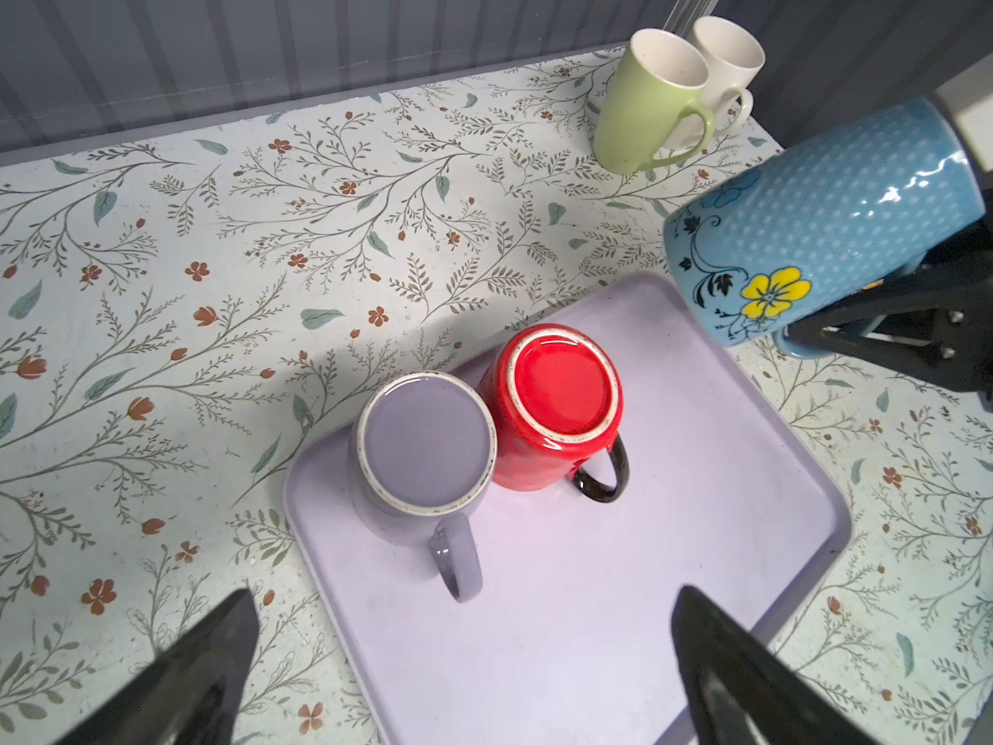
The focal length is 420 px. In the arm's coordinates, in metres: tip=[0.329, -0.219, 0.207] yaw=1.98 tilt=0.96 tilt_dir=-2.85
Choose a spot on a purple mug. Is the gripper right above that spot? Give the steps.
Purple mug: at (425, 444)
Where the gripper would land: (409, 611)
Offset right in the picture ~ -0.001 m
Offset up in the picture ~ 0.072 m
Picture right, in the arm's axes = (cos(yaw), sin(yaw)) = (cos(1.98), sin(1.98)) = (-0.398, 0.917)
Picture up, in the arm's axes = (-sin(yaw), cos(yaw)) = (-0.917, -0.398)
Move = offset right * picture right + offset up * picture up = -0.001 * (-0.398, 0.917) + 0.072 * (-0.917, -0.398) = (-0.066, -0.030) m
Goal = tip + move = (0.329, -0.219) + (-0.066, -0.030) = (0.263, -0.249) m
Distance to move = sqrt((-0.066)**2 + (-0.030)**2) = 0.072 m
Lined up (within 0.02 m)? 0.072 >= 0.02, so no
